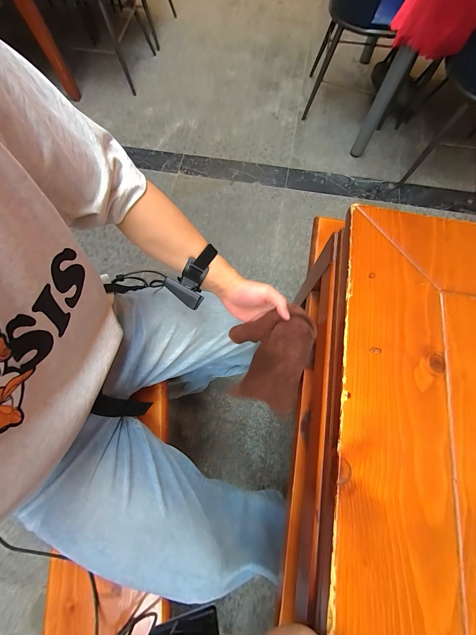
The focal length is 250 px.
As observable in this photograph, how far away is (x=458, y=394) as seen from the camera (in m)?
0.28

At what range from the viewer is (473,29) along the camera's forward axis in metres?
0.89

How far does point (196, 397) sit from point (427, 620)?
0.85 meters

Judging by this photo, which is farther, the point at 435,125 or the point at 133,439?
the point at 435,125

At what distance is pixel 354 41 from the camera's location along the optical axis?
4.573 ft

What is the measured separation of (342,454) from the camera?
259mm

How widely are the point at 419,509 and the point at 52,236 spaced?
465 mm

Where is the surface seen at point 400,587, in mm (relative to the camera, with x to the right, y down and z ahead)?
(148, 246, 226)

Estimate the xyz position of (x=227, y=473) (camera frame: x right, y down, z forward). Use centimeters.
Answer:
(-4.0, 57.8, 91.8)

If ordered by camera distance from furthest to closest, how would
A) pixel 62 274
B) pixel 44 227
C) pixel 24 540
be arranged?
pixel 24 540
pixel 62 274
pixel 44 227

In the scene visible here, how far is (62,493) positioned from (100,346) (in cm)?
23.2

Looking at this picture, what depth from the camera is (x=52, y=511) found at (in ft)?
1.23

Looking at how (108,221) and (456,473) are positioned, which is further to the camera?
(108,221)

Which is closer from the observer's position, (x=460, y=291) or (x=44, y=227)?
(x=44, y=227)

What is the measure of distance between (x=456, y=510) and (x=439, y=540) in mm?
34

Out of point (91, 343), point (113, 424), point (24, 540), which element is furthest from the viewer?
point (24, 540)

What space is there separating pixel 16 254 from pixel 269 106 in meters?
1.75

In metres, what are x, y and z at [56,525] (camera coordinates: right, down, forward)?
(-0.275, 0.314, 0.374)

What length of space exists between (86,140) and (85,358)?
0.28m

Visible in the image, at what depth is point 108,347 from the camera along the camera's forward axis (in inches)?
15.59

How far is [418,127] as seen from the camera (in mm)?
1339

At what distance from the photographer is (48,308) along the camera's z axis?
0.27m

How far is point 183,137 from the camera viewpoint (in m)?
1.42
